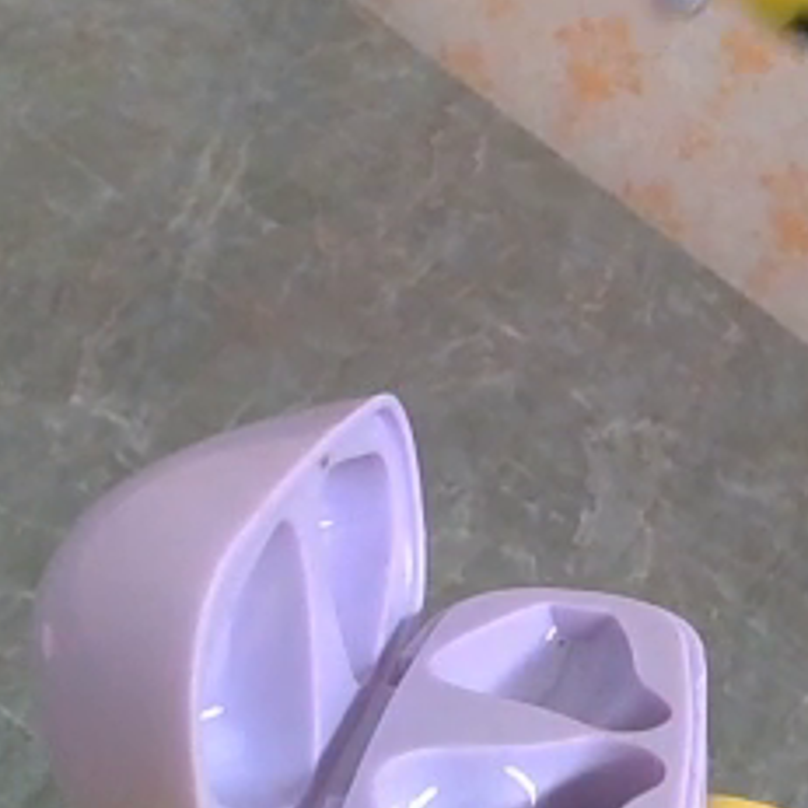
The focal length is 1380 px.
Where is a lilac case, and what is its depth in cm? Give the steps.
Pixel: (470, 781)
Edges: (78, 806), (704, 806)
Span in the image = 704 - 78 = 626 px
Actual span: about 3.4 cm
Depth = focal length * actual span / span in the image = 1380 * 3.4 / 626 = 7.5 cm
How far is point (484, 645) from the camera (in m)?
0.097
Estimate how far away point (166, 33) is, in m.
0.620
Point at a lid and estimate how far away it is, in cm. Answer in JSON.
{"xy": [222, 606], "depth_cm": 6.8}
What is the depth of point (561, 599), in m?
0.102
